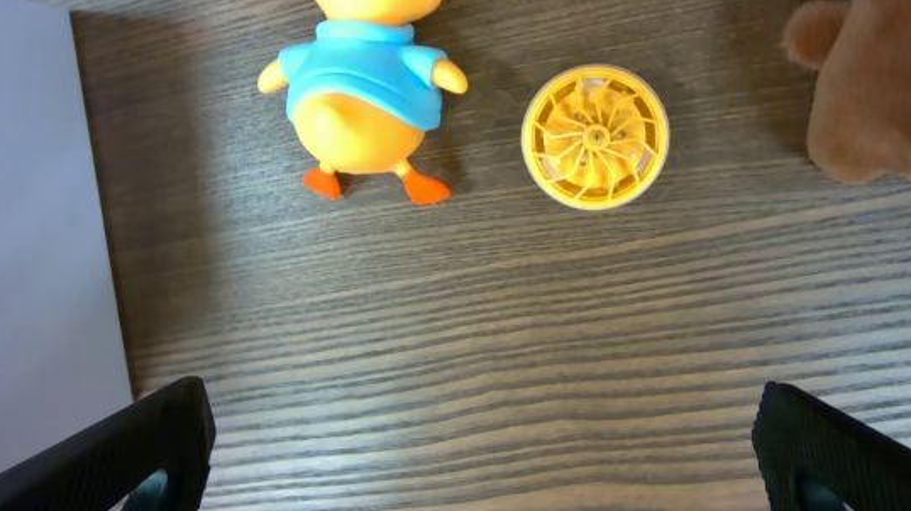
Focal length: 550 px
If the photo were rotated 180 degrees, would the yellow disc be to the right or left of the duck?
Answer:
Left.
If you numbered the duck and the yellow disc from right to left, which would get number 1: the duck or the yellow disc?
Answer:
The yellow disc.
